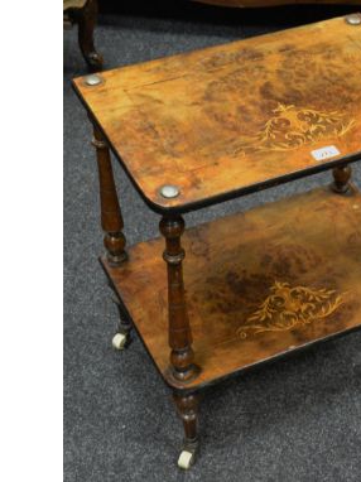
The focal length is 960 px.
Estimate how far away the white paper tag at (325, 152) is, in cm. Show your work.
Edge pixels: (312, 156), (338, 149)
Physical size ≈ 5.3 cm
Size in pixels = √((338 - 312)² + (156 - 149)²) = 27 px
Depth = focal length × physical size / size in pixels = 960 × 5.3 / 27 = 188.4 cm
